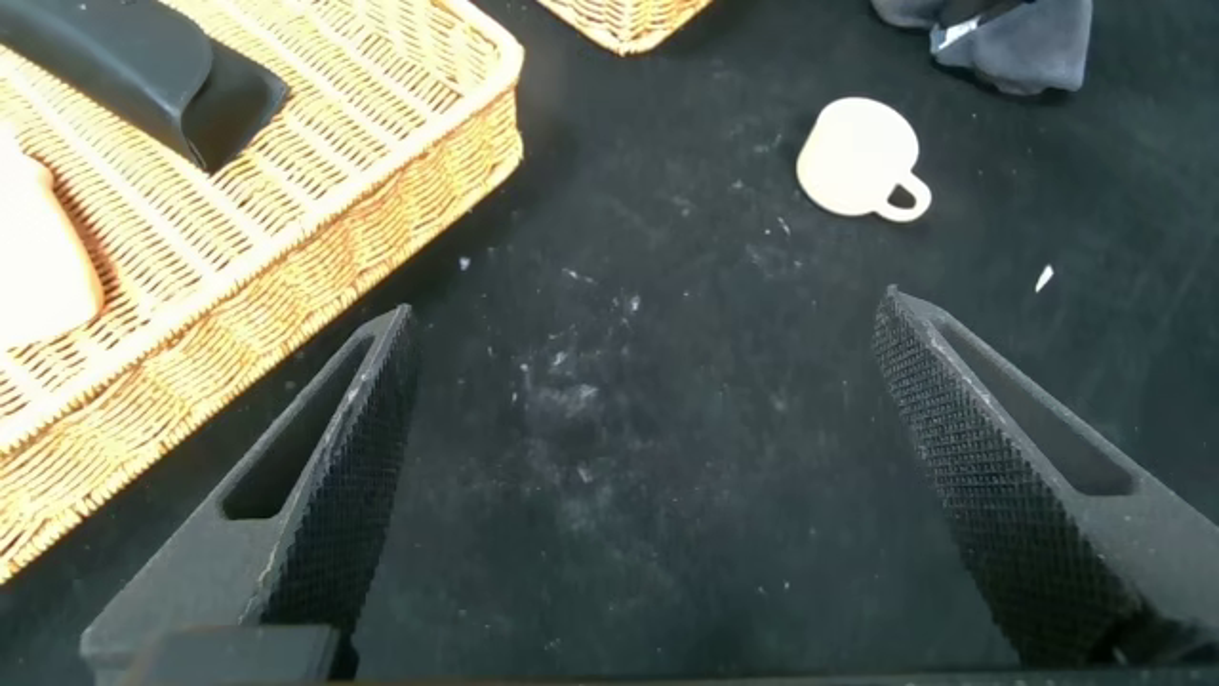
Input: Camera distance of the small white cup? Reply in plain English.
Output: Depth: 32.8 cm.
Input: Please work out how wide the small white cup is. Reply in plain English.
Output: 6.2 cm
